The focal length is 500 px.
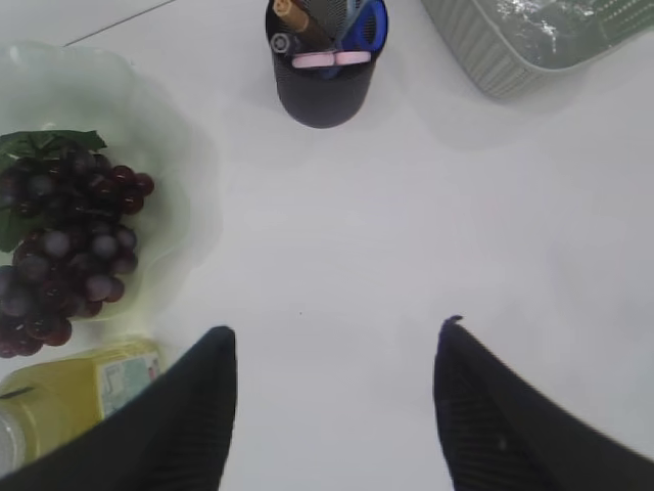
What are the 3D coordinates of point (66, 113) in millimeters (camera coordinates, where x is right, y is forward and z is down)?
(-213, 415, -95)

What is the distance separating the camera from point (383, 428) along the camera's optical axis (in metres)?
0.405

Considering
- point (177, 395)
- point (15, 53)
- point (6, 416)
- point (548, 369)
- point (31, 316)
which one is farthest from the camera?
point (548, 369)

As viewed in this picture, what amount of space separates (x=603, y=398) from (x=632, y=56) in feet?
0.970

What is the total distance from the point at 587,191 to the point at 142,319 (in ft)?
1.269

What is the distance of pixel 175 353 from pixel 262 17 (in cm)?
29.4

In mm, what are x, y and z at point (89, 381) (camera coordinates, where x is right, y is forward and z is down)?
(-132, 282, 84)

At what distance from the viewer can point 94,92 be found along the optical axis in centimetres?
39.8

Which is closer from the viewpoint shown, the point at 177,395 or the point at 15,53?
the point at 177,395

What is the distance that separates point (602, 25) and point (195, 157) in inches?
14.05

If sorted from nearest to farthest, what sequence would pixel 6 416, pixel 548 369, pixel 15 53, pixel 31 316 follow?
pixel 6 416 < pixel 31 316 < pixel 15 53 < pixel 548 369

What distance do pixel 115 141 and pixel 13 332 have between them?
17.2 centimetres

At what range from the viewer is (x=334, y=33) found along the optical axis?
0.364m

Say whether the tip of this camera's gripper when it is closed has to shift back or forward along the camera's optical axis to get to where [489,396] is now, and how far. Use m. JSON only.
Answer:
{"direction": "back", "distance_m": 0.034}

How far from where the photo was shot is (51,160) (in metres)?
0.366

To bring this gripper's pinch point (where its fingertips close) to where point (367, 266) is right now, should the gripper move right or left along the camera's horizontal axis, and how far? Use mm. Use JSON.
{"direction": "right", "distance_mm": 31}

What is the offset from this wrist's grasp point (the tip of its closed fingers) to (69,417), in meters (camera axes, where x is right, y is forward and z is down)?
(-0.136, 0.142, 0.066)

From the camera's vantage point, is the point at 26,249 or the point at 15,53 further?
the point at 15,53

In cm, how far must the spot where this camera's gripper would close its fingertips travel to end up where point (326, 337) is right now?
29.6

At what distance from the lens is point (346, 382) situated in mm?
408

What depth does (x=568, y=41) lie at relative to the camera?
0.428m

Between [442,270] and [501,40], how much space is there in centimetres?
18.1

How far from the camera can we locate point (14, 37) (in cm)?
43.3

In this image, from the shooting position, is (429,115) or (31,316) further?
(429,115)

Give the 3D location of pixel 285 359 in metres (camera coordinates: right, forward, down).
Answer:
(-0.034, 0.408, 0.105)

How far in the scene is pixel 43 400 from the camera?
0.252 m

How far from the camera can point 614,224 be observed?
0.430 meters
